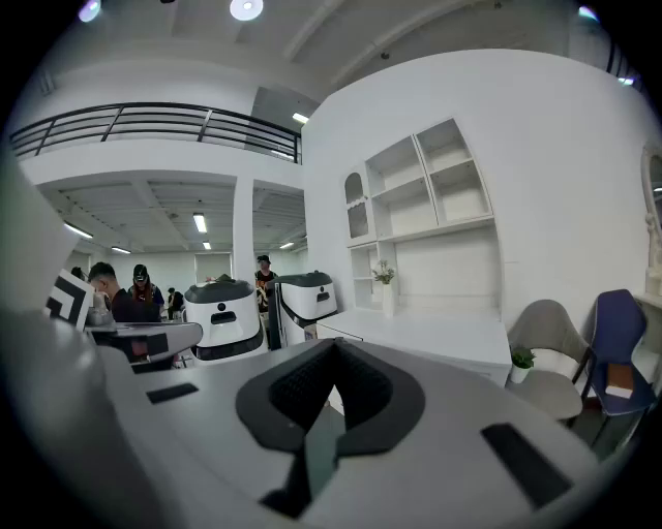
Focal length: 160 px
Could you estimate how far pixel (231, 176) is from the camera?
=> 1.61 m
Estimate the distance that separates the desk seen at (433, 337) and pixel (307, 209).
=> 2.17 m
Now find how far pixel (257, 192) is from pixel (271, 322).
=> 2.12 m
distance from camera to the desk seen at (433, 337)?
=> 0.59 m
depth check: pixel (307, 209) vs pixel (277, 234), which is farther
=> Pixel (277, 234)
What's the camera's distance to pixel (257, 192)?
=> 2.36 m
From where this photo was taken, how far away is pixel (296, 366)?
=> 0.07 m
